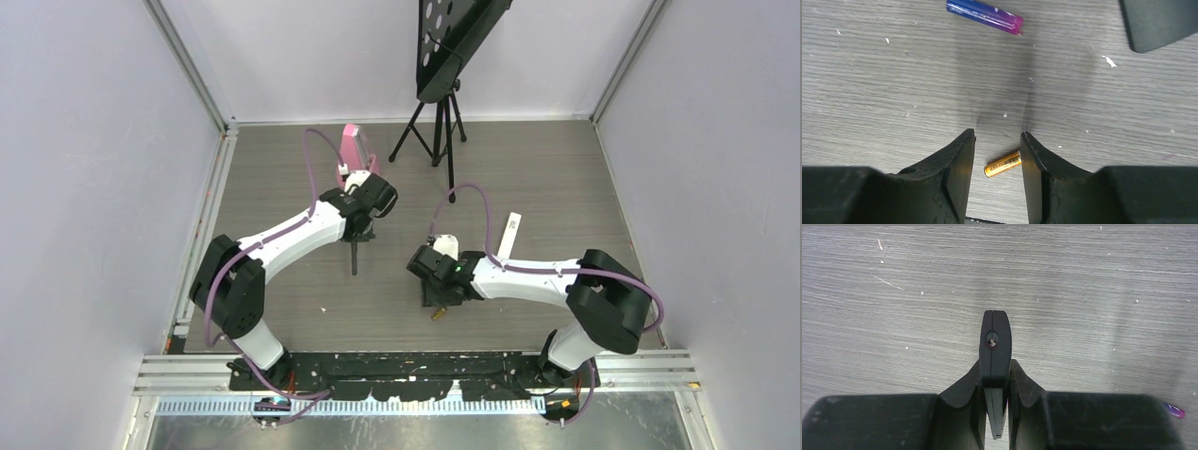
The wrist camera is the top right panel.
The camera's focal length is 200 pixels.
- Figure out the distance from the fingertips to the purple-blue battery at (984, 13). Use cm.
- 8.2cm
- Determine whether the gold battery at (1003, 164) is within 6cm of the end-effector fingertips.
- yep
